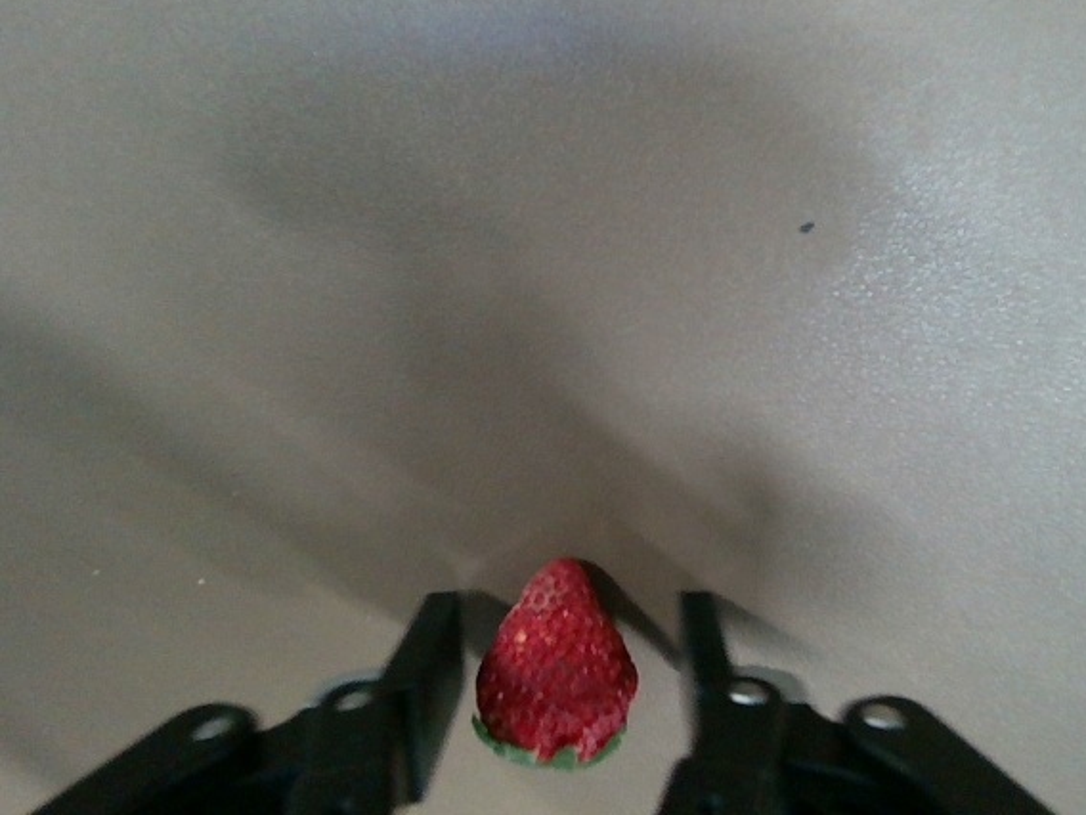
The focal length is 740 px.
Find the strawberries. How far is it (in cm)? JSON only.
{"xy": [555, 666], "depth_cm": 13.2}
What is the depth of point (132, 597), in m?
0.168
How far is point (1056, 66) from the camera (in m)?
0.117
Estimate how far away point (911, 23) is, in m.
0.118
